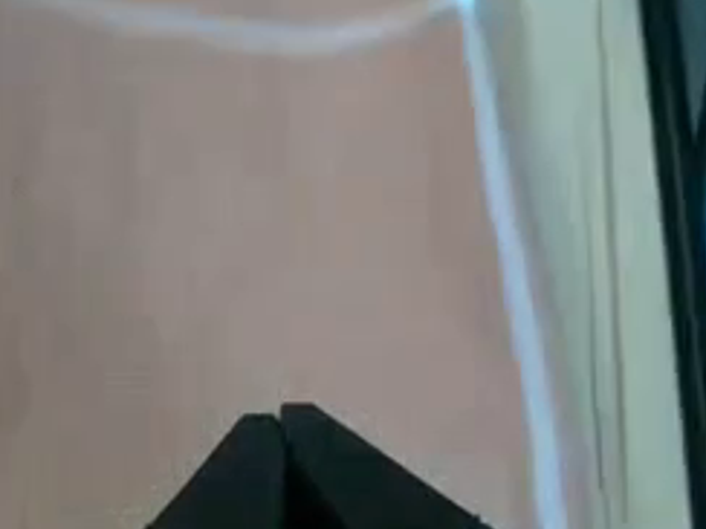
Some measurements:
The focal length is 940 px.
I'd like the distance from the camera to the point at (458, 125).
31.6 cm

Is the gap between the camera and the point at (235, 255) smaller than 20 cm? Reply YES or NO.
NO

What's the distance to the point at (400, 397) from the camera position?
28.2 cm

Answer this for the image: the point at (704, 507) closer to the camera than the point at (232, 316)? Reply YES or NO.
NO

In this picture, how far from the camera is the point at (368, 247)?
28.8 cm

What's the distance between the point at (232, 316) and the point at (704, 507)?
17.6 cm

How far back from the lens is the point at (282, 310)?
27.0 cm

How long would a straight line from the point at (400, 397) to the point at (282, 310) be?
4.5 cm

